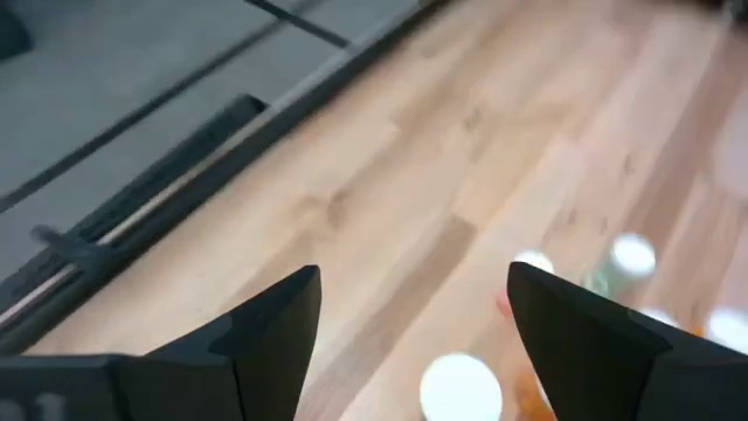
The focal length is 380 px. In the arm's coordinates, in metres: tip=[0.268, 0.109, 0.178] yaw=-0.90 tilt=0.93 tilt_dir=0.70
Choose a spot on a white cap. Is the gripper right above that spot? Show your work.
White cap: at (461, 387)
Where the gripper would land: (401, 390)
Gap right in the picture: about 0.032 m
Gap up in the picture: about -0.008 m
Picture right, in the arm's axes = (cos(yaw), sin(yaw)) = (cos(-0.90), sin(-0.90)) = (0.622, -0.783)
Picture up, in the arm's axes = (-sin(yaw), cos(yaw)) = (0.783, 0.622)
Move = gap right * picture right + gap up * picture up = 0.032 * (0.622, -0.783) + (-0.008) * (0.783, 0.622) = (0.014, -0.030) m
Goal = tip + move = (0.268, 0.109) + (0.014, -0.030) = (0.282, 0.079) m
Length of the move = sqrt(0.014^2 + (-0.030)^2) = 0.033 m
Lined up (within 0.02 m)? 0.033 >= 0.02, so no
